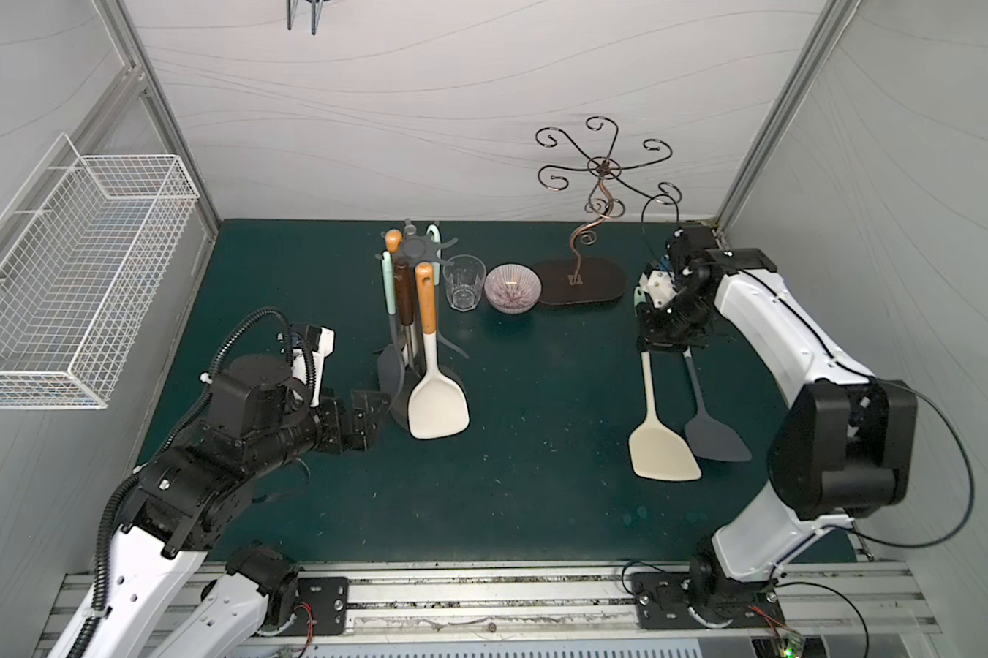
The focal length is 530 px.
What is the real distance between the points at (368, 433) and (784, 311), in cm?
46.6
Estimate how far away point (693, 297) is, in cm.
68.8
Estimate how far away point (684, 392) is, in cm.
98.1
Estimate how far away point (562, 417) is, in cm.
94.2
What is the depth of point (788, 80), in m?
0.997
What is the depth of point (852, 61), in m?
0.888
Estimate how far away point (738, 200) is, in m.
1.190
